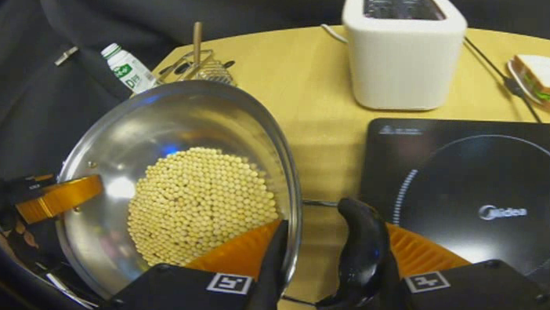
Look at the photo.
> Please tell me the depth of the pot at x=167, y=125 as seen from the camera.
232mm
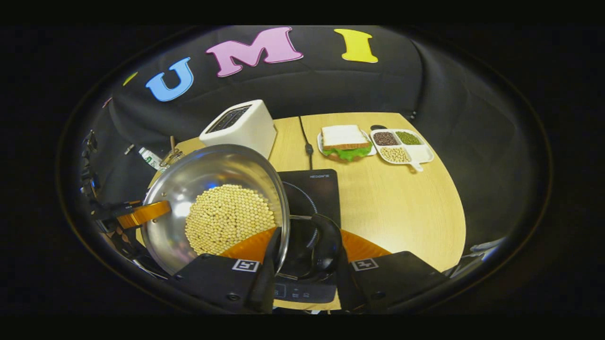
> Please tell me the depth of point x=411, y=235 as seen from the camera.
185mm
